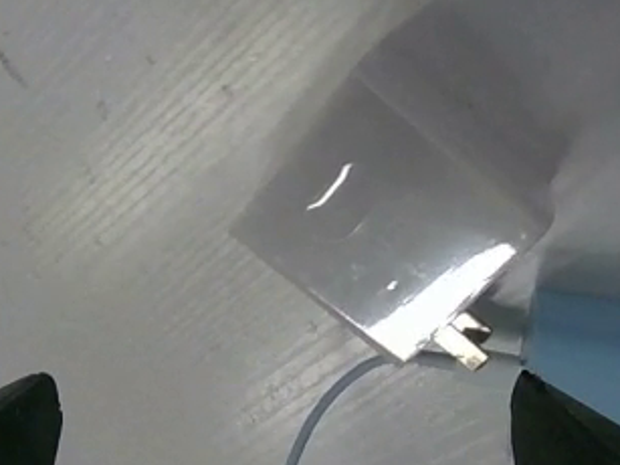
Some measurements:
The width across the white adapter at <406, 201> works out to 2.1 in.
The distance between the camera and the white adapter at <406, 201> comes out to 7.1 in.
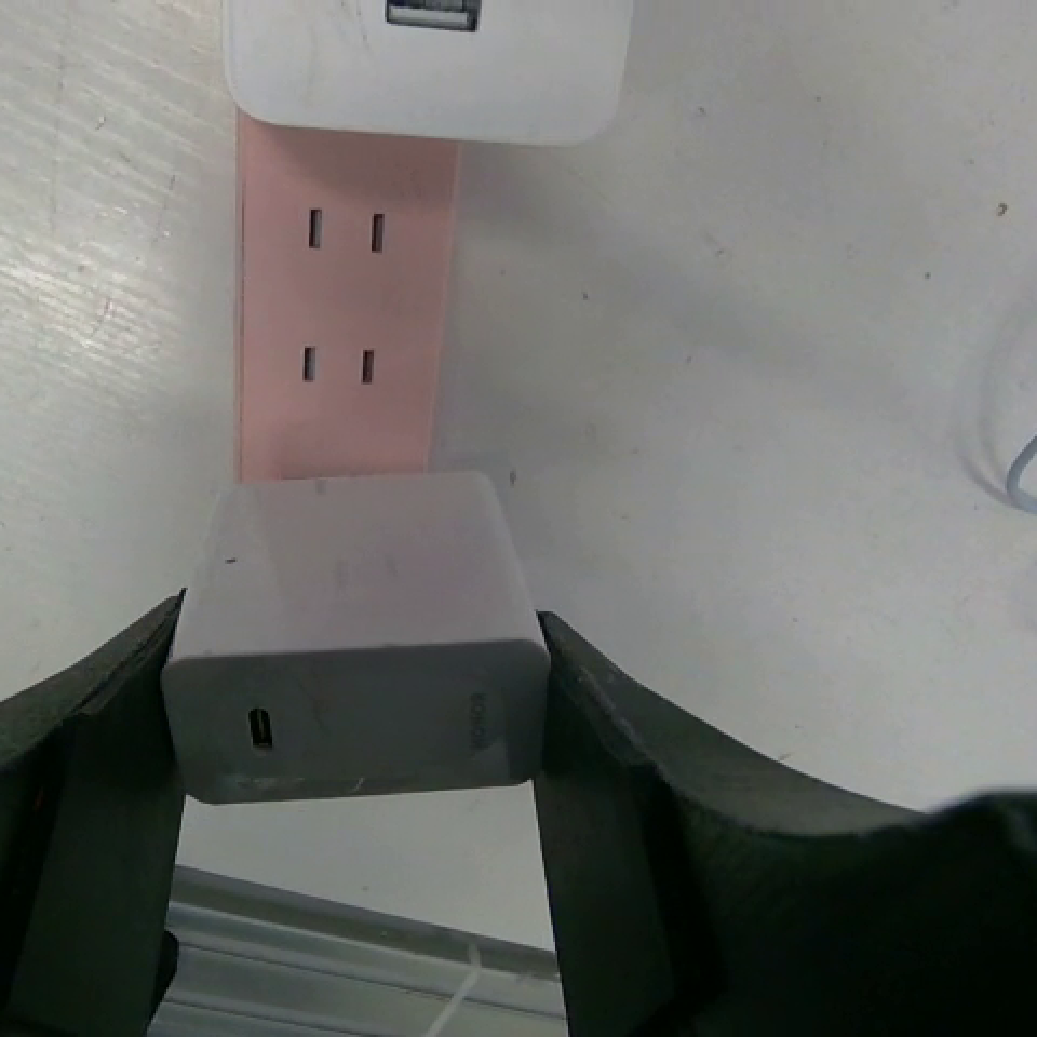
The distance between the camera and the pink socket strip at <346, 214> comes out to 6.6 in.
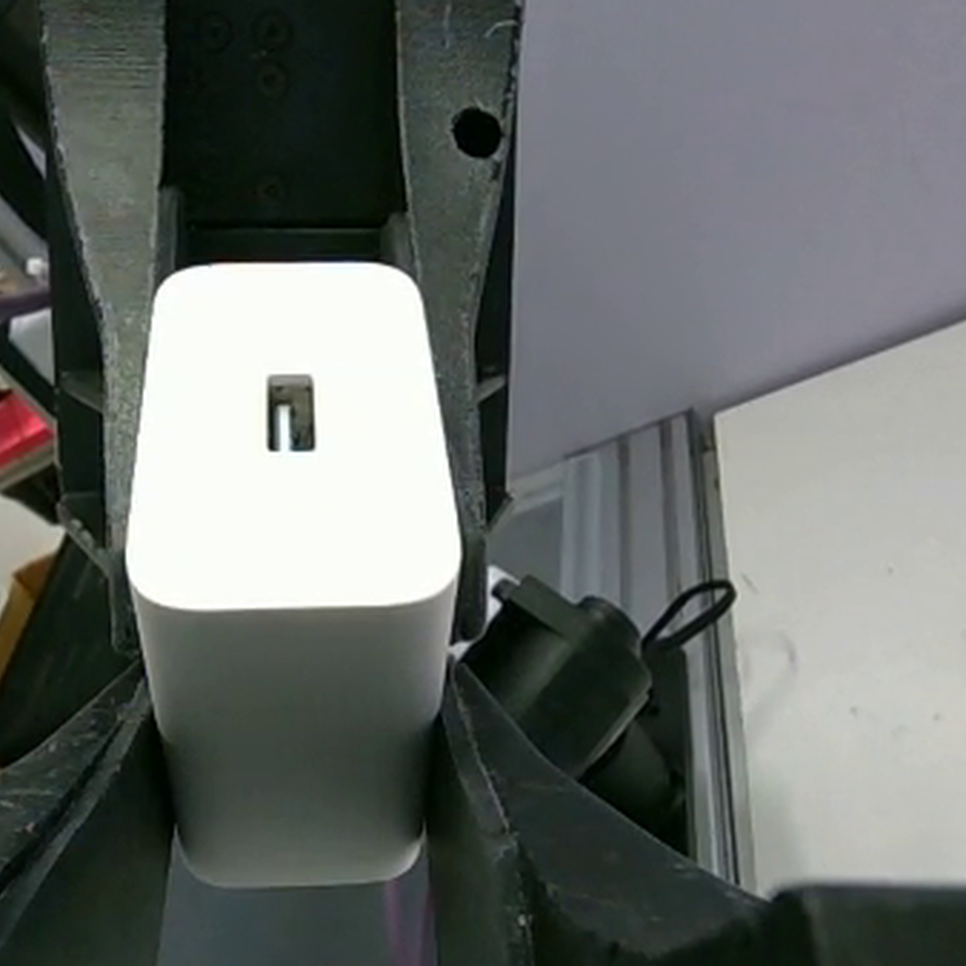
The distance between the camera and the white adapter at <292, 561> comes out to 4.0 in.
